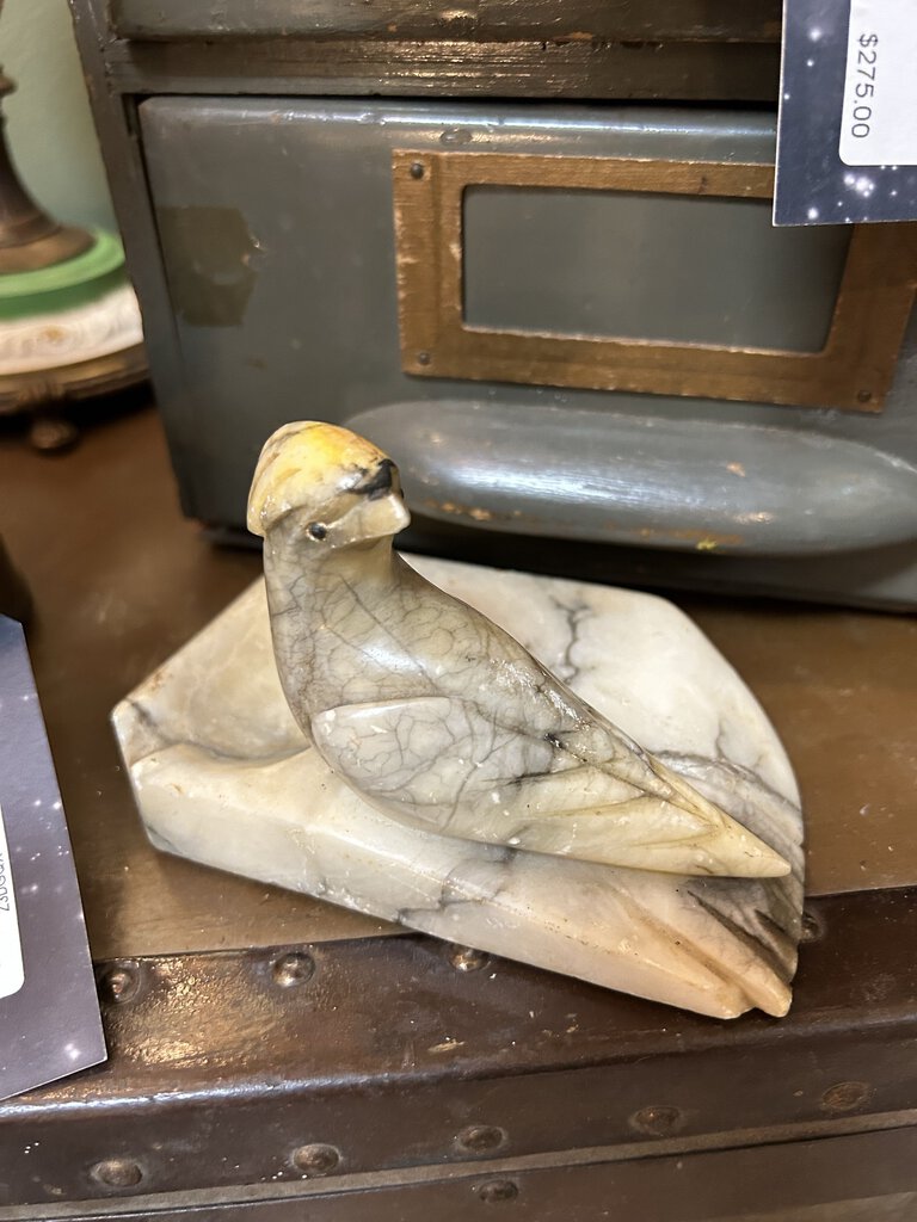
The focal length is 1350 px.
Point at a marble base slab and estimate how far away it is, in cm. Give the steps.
Location: (486, 889)
Edge pixels: (118, 728), (799, 856)
Size in pixels = sqrt((799 - 118)^2 + (856 - 728)^2) = 693 px
Actual size ≈ 12.7 cm
Distance from the camera = focal length * actual size / size in pixels = 1350 * 12.7 / 693 = 24.7 cm
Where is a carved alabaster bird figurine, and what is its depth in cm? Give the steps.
Location: (450, 685)
Edge pixels: (248, 506), (765, 876)
Size in pixels = sqrt((765 - 248)^2 + (876 - 506)^2) = 636 px
Actual size ≈ 10.3 cm
Distance from the camera = focal length * actual size / size in pixels = 1350 * 10.3 / 636 = 21.9 cm
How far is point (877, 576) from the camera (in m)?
0.29
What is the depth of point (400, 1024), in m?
0.23
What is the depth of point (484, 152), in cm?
25.4
